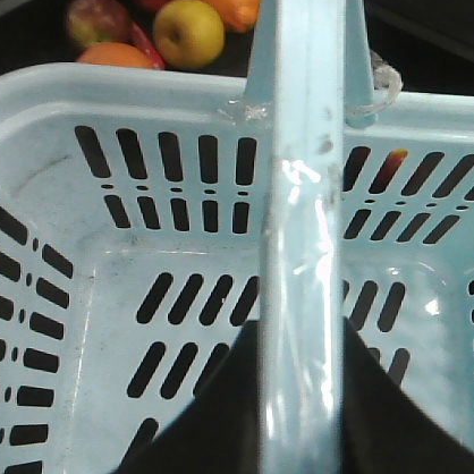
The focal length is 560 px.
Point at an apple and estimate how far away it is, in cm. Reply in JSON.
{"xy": [96, 18], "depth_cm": 63.4}
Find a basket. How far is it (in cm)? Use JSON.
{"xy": [119, 199], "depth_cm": 28.8}
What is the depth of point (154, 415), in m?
0.30
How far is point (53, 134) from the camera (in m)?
0.23
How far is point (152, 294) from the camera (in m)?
0.32
